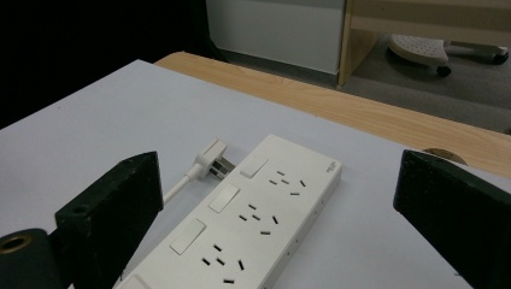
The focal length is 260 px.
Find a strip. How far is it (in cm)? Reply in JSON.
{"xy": [253, 222], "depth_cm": 21.2}
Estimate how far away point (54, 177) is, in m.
0.314
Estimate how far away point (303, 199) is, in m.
0.223
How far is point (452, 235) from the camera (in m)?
0.074
